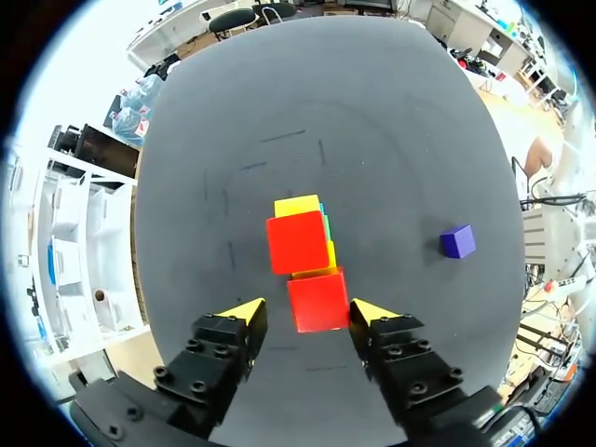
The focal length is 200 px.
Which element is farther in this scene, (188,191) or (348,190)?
(188,191)

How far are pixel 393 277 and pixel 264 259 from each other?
0.491ft

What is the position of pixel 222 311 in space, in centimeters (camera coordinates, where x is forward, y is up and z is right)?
(22.3, -11.0, -11.1)

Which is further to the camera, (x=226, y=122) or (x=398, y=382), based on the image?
(x=226, y=122)

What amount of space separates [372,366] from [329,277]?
49mm

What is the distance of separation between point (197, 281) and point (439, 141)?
0.386 meters

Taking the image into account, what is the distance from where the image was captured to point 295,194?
0.737ft

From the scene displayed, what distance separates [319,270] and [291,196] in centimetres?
13.7

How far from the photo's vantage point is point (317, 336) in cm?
20.7

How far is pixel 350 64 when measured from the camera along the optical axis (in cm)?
23.5

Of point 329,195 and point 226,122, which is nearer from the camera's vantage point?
point 329,195

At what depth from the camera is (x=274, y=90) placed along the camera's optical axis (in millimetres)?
245

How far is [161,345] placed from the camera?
0.758 ft

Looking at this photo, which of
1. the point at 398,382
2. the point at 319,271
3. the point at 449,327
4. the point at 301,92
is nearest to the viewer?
the point at 398,382

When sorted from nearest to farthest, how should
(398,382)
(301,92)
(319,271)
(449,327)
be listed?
(398,382) < (319,271) < (449,327) < (301,92)

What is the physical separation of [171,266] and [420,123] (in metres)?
0.416

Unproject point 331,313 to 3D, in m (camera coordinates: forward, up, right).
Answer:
(0.094, -0.044, 0.013)

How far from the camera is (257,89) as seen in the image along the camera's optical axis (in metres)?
0.249

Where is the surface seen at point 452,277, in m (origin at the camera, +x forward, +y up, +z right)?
(0.192, -0.063, 0.183)

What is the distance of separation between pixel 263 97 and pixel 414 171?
241 mm

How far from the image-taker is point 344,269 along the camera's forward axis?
21.1 cm

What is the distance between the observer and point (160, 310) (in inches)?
9.27

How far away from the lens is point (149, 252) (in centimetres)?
24.7
